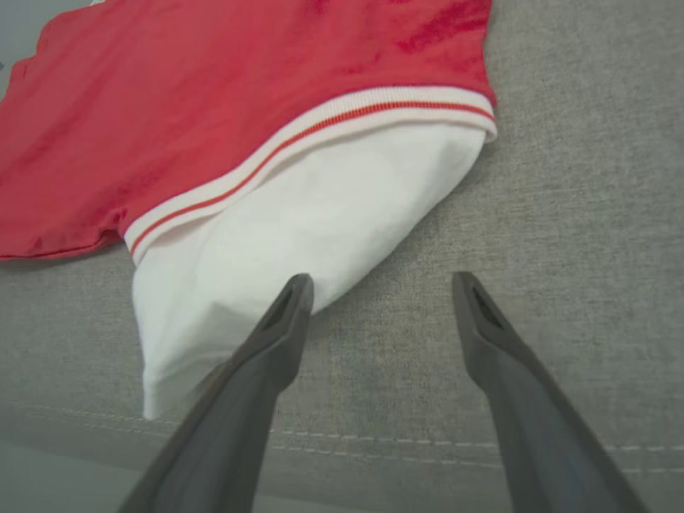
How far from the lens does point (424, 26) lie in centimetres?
12.9

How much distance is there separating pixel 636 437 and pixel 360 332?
0.263 ft

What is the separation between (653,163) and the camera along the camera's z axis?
93 mm

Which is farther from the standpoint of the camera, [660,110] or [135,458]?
[135,458]

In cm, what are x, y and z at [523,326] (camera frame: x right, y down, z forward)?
(5.2, 2.0, 9.7)

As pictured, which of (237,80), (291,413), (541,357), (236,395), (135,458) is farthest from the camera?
(237,80)

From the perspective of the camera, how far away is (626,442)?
8.2cm

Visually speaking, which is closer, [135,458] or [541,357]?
[541,357]

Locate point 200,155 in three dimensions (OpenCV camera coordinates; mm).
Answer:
(-65, -47, 168)

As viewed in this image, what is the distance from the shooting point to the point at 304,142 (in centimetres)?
11.0

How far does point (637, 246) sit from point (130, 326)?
7.80 inches

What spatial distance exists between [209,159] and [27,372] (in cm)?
16.1

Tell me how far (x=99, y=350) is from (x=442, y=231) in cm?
16.9

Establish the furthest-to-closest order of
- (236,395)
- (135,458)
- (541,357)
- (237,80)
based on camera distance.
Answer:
1. (237,80)
2. (135,458)
3. (541,357)
4. (236,395)

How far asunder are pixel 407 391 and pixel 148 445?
11.2 centimetres

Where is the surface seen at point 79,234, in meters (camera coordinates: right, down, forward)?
(-0.136, -0.011, 0.190)

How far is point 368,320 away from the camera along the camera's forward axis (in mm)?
118

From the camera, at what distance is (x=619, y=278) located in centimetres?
9.0

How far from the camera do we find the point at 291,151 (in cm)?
11.2

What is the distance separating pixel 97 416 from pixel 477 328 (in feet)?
0.572

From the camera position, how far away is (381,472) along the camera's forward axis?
0.352ft

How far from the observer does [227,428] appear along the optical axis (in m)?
0.063
